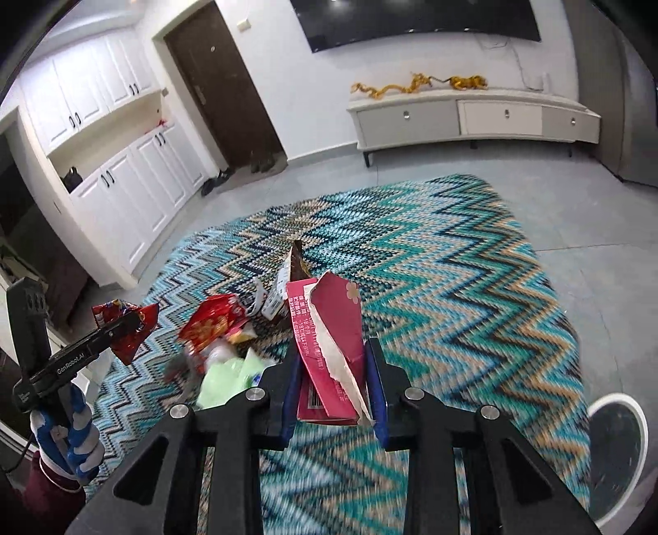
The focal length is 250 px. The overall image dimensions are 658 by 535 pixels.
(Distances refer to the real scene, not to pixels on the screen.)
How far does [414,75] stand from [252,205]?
1405 mm

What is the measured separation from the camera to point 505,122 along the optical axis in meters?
1.036

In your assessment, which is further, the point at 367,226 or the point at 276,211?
the point at 276,211

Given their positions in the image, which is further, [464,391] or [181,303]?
[181,303]

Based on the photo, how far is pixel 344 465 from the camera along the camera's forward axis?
138 mm

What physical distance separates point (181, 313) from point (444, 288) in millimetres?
326

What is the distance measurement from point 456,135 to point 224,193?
1.975m

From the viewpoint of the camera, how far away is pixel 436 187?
0.310 m

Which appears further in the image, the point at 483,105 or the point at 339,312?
the point at 483,105

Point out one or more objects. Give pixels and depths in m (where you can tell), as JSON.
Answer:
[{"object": "pale green wrapper", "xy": [230, 370], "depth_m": 0.186}, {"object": "round white bin", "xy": [592, 415]}, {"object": "torn pink carton", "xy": [329, 329], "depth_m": 0.101}, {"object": "red wrapper", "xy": [146, 319], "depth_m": 0.214}]

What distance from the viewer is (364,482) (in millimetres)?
125

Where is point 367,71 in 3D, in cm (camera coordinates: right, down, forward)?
(20.4, -131.2, 118.3)

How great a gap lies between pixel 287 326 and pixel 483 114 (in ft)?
5.205

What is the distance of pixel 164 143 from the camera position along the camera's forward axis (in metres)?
1.770

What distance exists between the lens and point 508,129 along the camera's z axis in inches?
41.83

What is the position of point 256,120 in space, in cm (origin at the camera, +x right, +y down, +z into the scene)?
(-76.7, -156.8, 203.5)

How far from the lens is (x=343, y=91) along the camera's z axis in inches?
52.08

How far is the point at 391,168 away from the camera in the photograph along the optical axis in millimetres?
1394
